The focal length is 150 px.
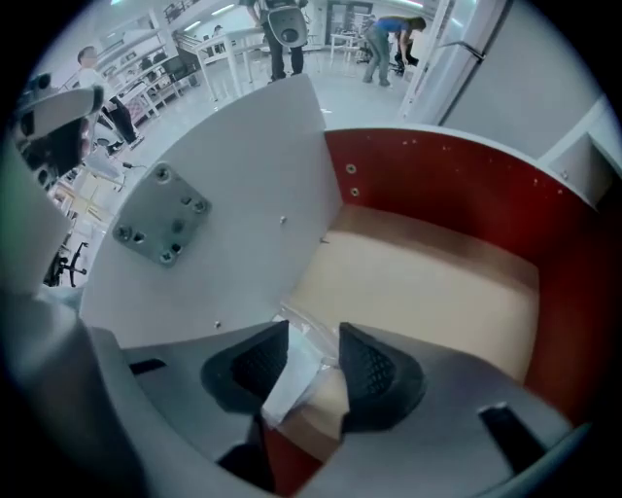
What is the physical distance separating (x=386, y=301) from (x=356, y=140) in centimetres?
14.4

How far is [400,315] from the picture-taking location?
109mm

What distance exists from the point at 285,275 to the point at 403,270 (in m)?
0.11

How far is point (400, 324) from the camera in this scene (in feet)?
0.35

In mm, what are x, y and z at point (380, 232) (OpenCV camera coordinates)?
(73, -20, 151)

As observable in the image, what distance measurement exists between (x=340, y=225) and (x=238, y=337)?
0.15 meters

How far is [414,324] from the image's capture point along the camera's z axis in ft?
0.33

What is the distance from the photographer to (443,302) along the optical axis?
9.9 cm

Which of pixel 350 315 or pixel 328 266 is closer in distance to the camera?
pixel 350 315

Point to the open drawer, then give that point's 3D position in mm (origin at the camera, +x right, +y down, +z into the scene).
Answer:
(437,283), at (111, 29, 107)

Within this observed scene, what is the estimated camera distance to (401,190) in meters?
0.12

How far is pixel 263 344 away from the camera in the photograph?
0.228 feet

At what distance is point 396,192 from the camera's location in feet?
0.43

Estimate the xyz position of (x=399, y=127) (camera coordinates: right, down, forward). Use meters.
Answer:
(0.063, -0.089, 0.079)

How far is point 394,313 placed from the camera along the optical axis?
11.2 centimetres

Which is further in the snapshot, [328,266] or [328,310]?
[328,266]

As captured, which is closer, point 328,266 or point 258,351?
point 258,351

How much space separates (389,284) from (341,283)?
0.04 metres
